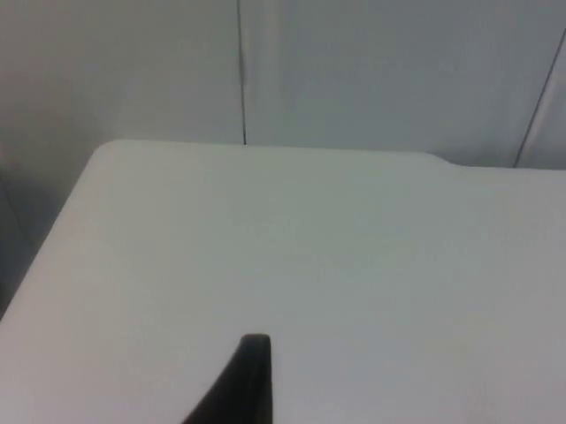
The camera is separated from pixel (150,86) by 72.4 centimetres.
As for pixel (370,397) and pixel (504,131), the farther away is pixel (504,131).
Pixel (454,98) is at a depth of 71.7 centimetres.
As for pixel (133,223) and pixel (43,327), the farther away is pixel (133,223).
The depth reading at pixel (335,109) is 73.9 centimetres.
